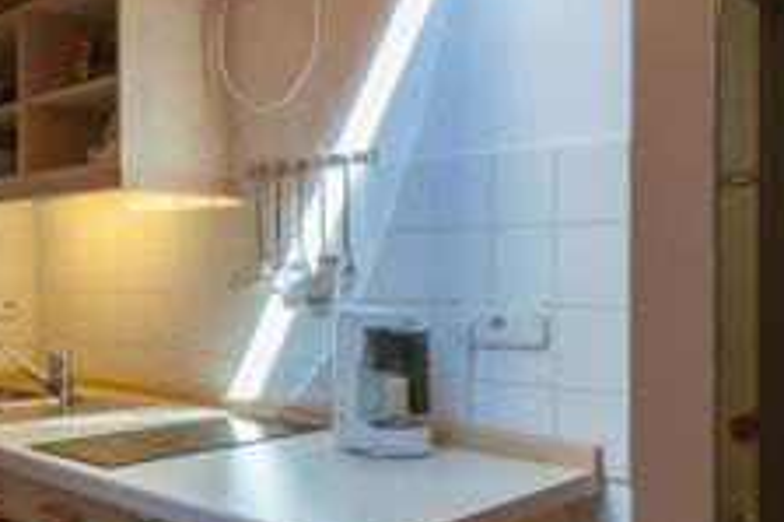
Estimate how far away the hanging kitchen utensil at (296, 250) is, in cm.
211.5
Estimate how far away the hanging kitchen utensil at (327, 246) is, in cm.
206.1
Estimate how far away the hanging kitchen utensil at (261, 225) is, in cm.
222.7
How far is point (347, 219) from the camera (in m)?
2.015
